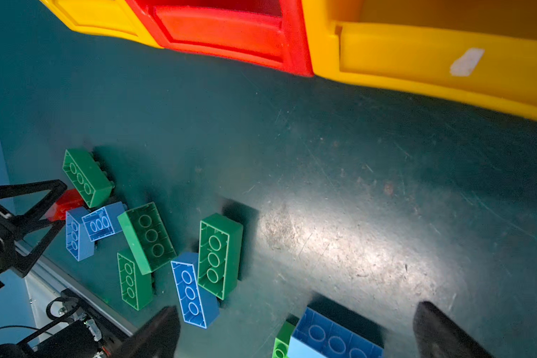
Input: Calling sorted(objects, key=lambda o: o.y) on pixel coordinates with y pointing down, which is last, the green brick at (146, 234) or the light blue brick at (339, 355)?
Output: the light blue brick
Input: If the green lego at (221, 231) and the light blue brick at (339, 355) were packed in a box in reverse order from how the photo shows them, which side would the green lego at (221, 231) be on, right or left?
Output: right
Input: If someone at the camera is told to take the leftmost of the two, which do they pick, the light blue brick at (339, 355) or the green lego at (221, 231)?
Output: the green lego
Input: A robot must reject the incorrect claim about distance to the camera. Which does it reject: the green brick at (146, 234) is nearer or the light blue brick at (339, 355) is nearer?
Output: the green brick is nearer
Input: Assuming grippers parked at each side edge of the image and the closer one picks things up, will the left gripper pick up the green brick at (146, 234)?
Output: yes
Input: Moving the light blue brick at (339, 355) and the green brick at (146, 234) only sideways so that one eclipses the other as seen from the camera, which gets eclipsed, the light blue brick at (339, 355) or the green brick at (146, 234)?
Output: the green brick
